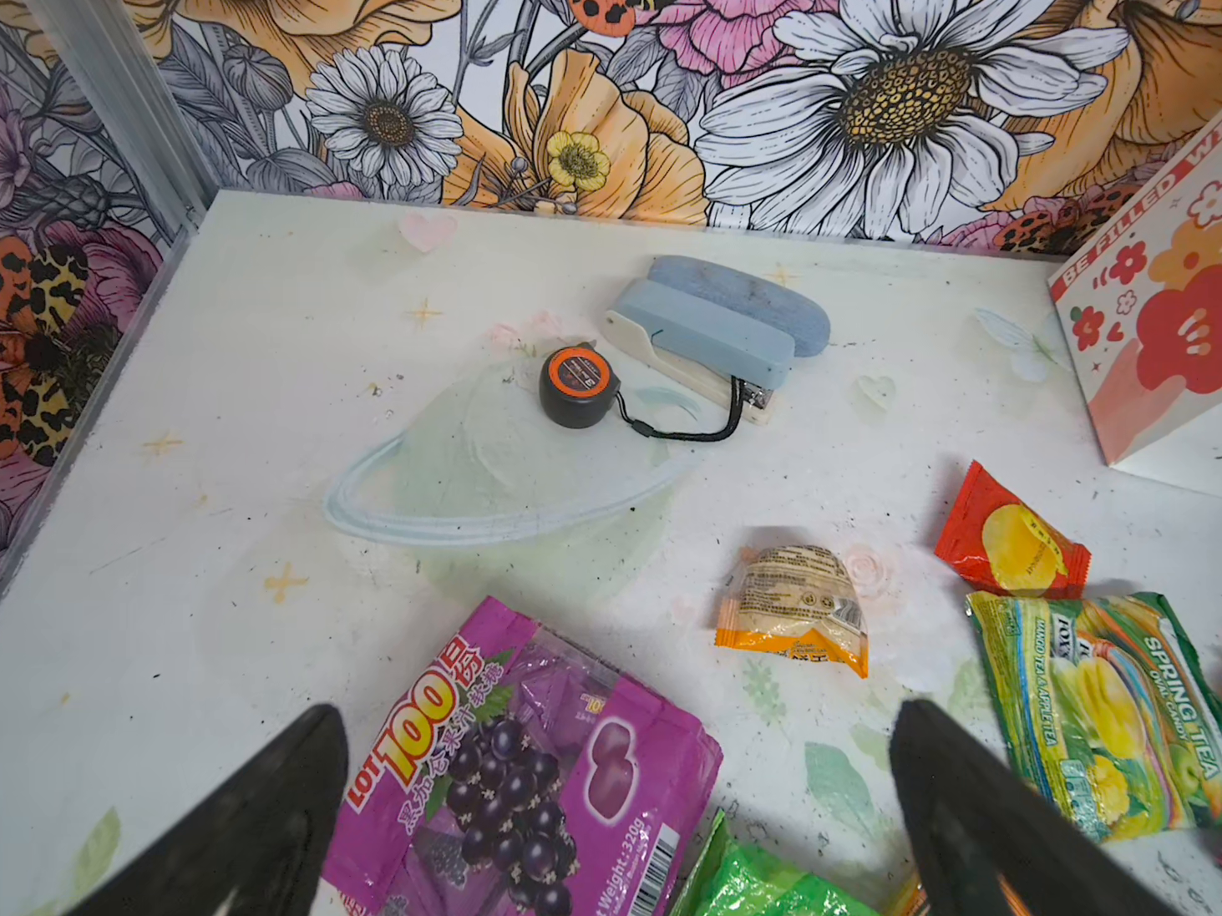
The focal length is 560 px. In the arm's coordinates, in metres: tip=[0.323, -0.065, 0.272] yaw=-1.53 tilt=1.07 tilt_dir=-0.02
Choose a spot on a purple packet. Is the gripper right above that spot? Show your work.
Purple packet: at (536, 785)
Spot straight below the gripper: (573, 798)
Offset right in the picture: about -0.017 m
Offset up in the picture: about 0.006 m
Picture right, in the arm's axes = (cos(yaw), sin(yaw)) = (cos(-1.53), sin(-1.53)) = (0.041, -0.999)
Picture up, in the arm's axes = (-sin(yaw), cos(yaw)) = (0.999, 0.041)
Move = offset right * picture right + offset up * picture up = -0.017 * (0.041, -0.999) + 0.006 * (0.999, 0.041) = (0.005, 0.017) m
Target = tip + move = (0.323, -0.065) + (0.005, 0.017) = (0.328, -0.048) m
Distance to move = sqrt(0.005^2 + 0.017^2) = 0.018 m
Lined up (within 0.02 m)? 0.018 < 0.02, so yes
